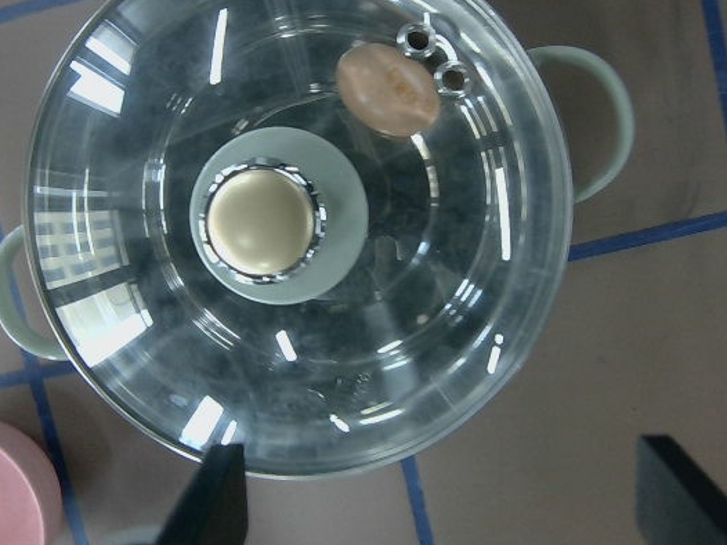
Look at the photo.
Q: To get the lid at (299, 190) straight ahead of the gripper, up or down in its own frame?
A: Up.
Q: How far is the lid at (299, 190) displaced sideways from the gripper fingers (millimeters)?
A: Left: 41 millimeters.
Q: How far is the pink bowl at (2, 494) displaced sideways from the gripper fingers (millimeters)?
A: Left: 274 millimeters.
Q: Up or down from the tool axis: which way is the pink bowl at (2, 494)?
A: Down.
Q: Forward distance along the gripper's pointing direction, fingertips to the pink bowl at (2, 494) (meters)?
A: 0.259 meters.
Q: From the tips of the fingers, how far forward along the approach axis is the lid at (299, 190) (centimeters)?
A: 5.7 centimeters.
